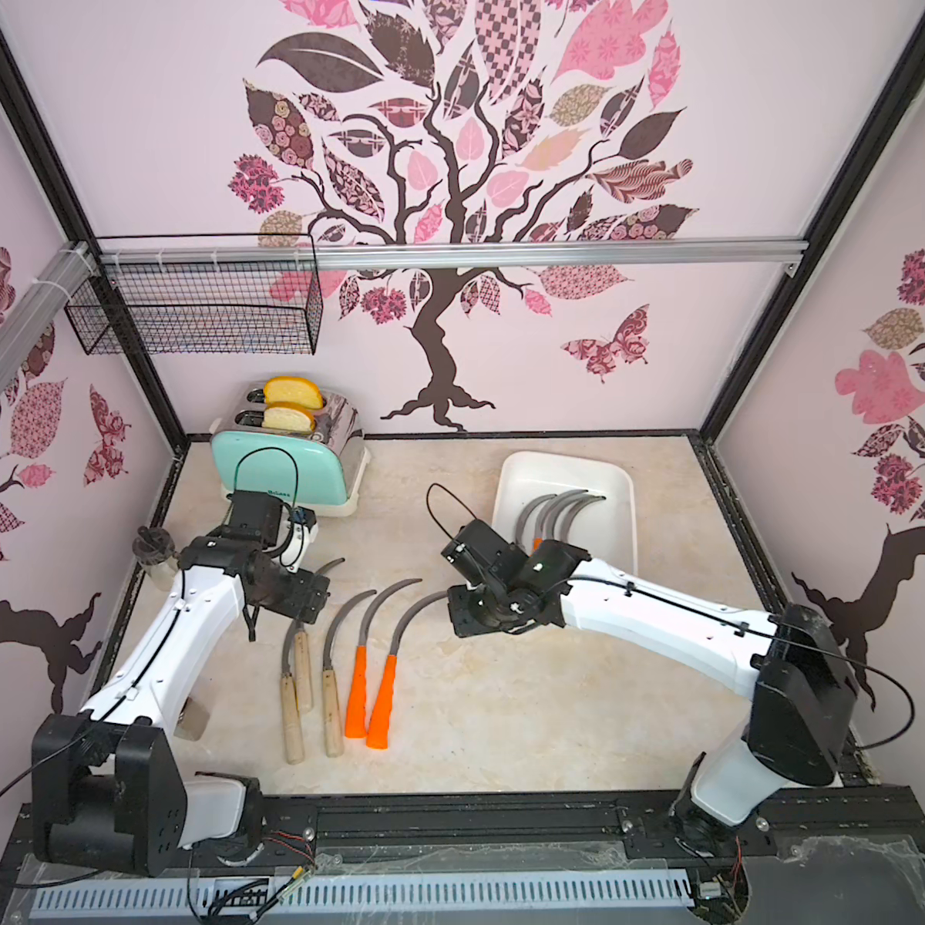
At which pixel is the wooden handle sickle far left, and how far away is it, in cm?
(294, 731), 83.6 cm
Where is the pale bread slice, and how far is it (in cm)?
(286, 417), 99.8 cm
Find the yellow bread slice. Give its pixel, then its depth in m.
(284, 387), 1.017 m
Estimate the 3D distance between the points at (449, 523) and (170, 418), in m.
0.638
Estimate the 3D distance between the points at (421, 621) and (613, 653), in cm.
32.4
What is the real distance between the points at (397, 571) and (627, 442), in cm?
59.6
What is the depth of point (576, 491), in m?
1.128
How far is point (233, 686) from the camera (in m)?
0.895
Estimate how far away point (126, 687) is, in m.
0.448
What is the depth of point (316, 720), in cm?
85.6
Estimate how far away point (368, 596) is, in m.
0.996
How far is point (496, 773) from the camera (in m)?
0.811
